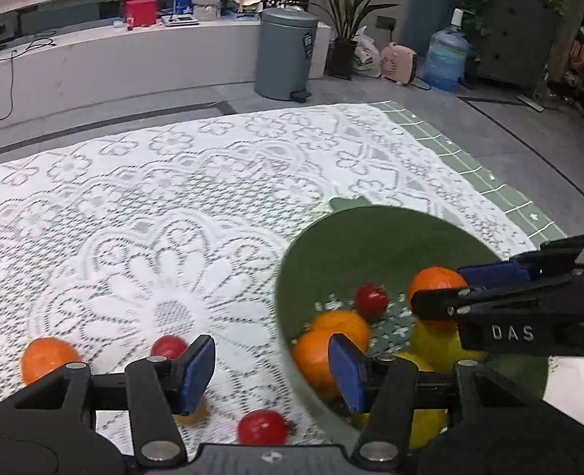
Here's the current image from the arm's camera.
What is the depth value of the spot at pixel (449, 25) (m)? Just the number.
2.05
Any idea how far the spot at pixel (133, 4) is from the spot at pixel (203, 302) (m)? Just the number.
1.61
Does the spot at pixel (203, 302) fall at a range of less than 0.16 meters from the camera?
No
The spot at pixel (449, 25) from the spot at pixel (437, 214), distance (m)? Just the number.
2.32
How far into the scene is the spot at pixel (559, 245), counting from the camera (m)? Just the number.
0.19
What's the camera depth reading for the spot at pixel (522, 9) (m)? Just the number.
2.07
